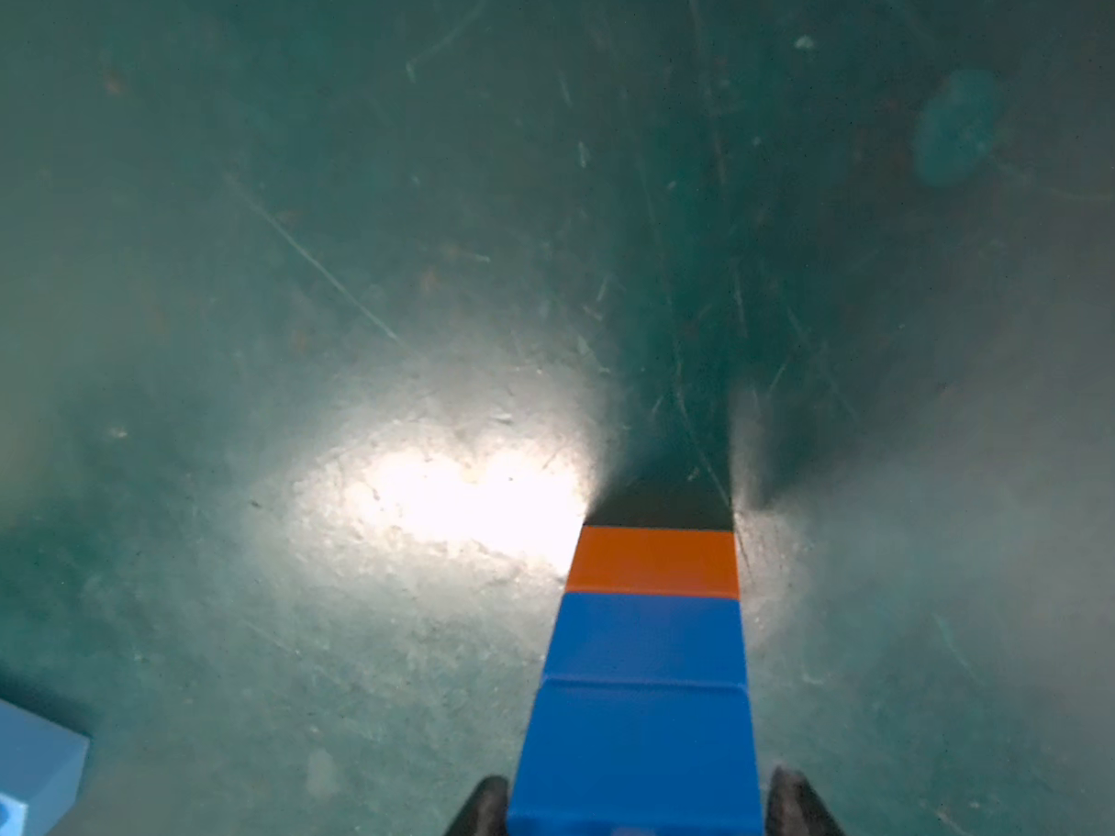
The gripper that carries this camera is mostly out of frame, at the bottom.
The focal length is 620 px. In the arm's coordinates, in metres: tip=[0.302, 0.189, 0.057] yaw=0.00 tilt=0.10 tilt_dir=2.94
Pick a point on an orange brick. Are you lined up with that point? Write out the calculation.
Orange brick: at (626, 559)
Where the gripper would land: (618, 820)
Offset right in the picture ≈ -0.002 m
Offset up in the picture ≈ 0.022 m
Picture right, in the arm's axes = (cos(yaw), sin(yaw)) = (cos(0.00), sin(0.00)) = (1.000, 0.000)
Picture up, in the arm's axes = (-sin(yaw), cos(yaw)) = (0.000, 1.000)
Move = offset right * picture right + offset up * picture up = -0.002 * (1.000, 0.000) + 0.022 * (0.000, 1.000) = (-0.002, 0.022) m
Goal = tip + move = (0.302, 0.189) + (-0.002, 0.022) = (0.300, 0.211) m
Distance to move = sqrt((-0.002)^2 + 0.022^2) = 0.022 m
Lined up (within 0.02 m)? 0.022 >= 0.02, so no
